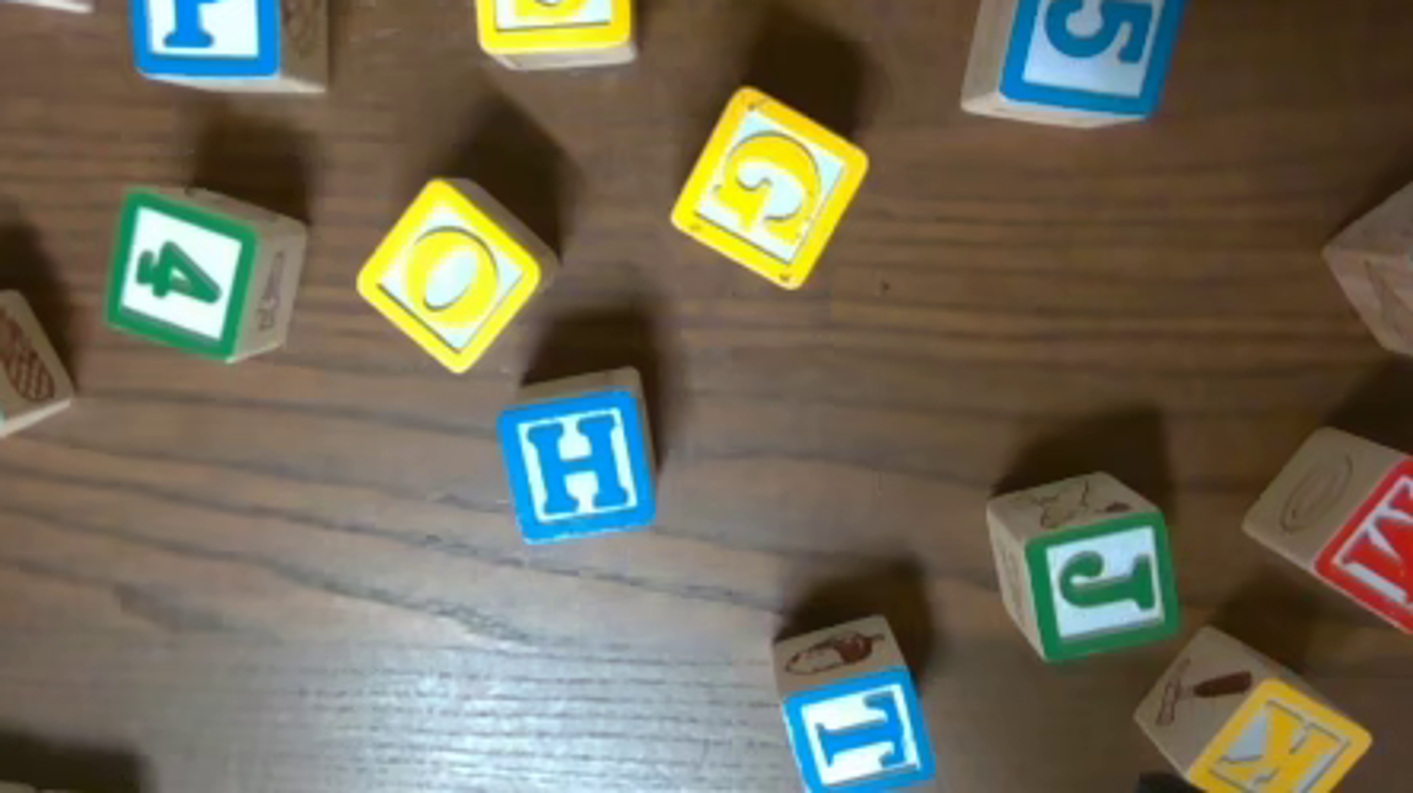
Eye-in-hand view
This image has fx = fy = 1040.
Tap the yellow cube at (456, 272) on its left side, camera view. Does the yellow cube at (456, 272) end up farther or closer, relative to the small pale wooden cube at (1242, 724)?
closer
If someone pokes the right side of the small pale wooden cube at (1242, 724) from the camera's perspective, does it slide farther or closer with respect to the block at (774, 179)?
closer
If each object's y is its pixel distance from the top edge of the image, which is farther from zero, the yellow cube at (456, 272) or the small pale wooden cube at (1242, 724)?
the small pale wooden cube
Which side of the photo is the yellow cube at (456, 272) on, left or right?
left
